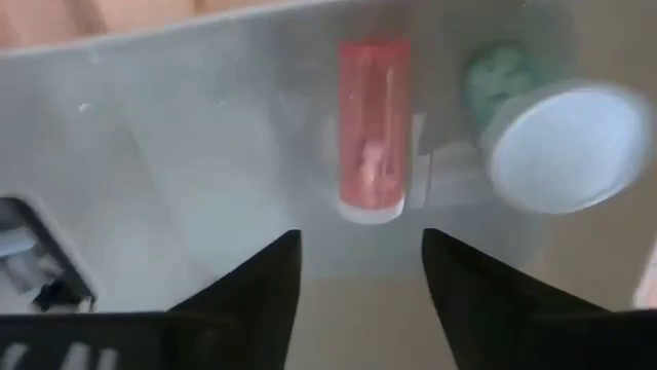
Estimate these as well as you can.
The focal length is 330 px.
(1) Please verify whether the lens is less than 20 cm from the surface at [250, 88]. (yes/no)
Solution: yes
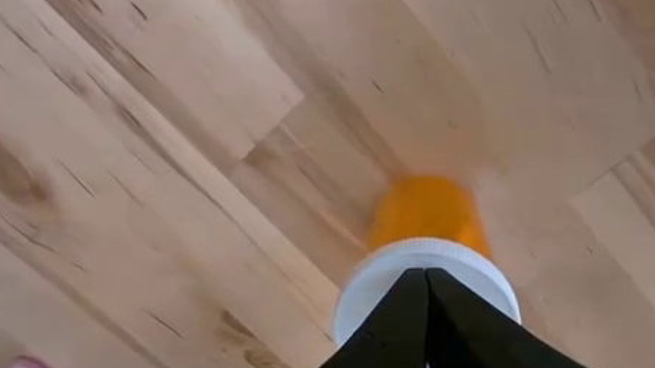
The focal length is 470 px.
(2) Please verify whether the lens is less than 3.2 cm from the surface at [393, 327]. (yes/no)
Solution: no
